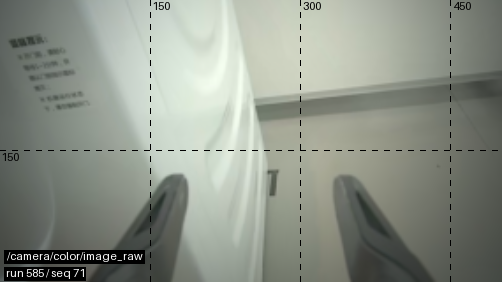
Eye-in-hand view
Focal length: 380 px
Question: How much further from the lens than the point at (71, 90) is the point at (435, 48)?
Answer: 22in

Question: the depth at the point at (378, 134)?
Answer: 31in

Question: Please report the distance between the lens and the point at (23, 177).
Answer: 10in

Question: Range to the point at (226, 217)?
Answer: 15in

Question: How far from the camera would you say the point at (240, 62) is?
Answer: 22in

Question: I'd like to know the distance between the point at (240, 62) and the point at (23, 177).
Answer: 14in

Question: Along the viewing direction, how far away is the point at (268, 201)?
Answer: 27in

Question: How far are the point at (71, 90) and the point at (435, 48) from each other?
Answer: 29in

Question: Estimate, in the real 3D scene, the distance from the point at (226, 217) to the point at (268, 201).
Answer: 12in

